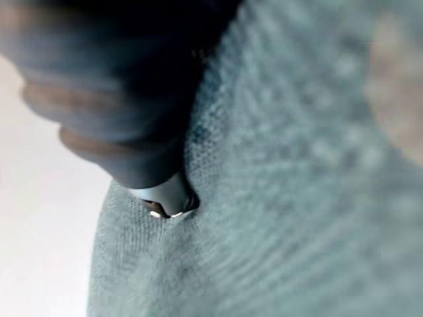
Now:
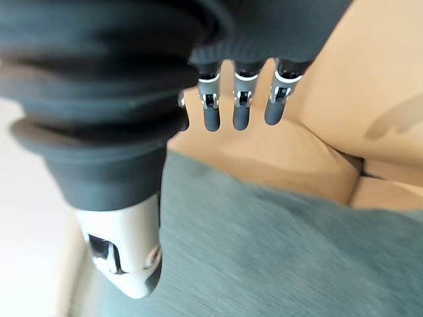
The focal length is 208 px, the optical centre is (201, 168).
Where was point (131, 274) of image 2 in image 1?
moved
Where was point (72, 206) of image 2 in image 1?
moved
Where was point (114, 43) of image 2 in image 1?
on the gripper
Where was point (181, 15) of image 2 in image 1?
moved
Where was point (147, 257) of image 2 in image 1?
moved
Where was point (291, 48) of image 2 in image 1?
moved
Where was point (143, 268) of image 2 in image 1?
moved
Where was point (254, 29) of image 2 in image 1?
moved
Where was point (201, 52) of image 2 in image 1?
moved
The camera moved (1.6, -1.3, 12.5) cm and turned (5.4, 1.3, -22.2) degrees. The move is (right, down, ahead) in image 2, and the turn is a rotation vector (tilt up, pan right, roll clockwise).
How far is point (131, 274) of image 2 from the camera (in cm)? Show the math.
In image 1: it moved, so can't triangulate
Depth by eye ~ 7.2 cm
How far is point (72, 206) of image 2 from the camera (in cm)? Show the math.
In image 1: it moved, so can't triangulate
Depth by eye ~ 5.6 cm
